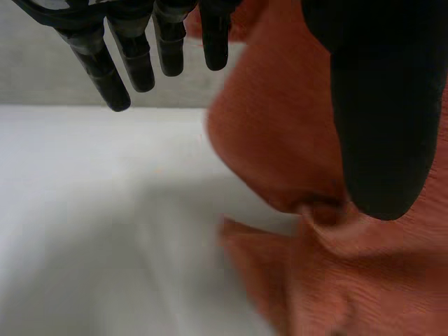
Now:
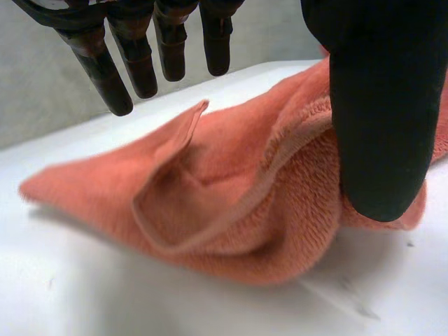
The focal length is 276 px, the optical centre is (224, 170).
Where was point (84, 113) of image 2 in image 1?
[140, 102]
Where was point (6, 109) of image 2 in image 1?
[78, 77]
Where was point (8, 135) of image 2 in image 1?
[70, 99]
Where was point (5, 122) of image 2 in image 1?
[72, 87]
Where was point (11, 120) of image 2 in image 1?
[78, 87]
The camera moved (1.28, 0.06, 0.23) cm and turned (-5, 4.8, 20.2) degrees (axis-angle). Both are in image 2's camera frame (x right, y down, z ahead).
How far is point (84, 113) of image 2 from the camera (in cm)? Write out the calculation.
Same point in image 1: (140, 102)
Lens distortion: small
Corrected for the turn = (140, 102) rotated by (5, -4.8, -20.2) degrees = (88, 113)
Disparity in x = 88 − 84 = 4 px, too small to triangulate
Estimated depth ≈ 64.7 cm
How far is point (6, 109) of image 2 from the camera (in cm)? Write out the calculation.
Same point in image 1: (78, 77)
Lens distortion: small
Corrected for the turn = (78, 77) rotated by (5, -4.8, -20.2) degrees = (13, 110)
Disparity in x = 13 − 6 = 7 px, too small to triangulate
Estimated depth ≈ 55.3 cm
